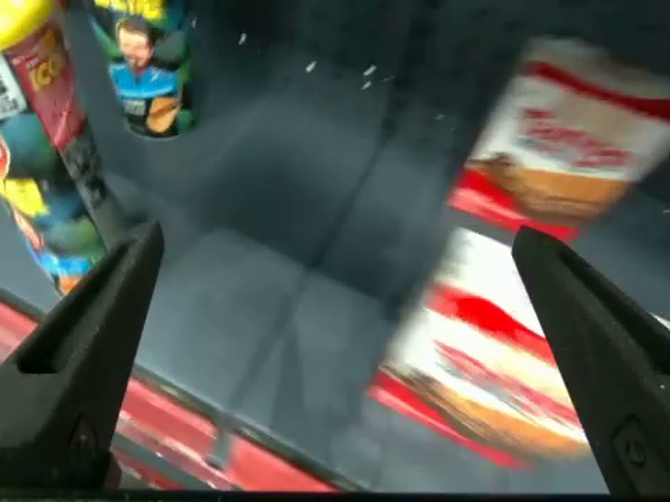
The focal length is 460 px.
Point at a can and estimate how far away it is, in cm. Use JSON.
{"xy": [138, 25], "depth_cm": 31.9}
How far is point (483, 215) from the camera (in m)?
0.413
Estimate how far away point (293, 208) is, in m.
0.390
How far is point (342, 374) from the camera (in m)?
0.318
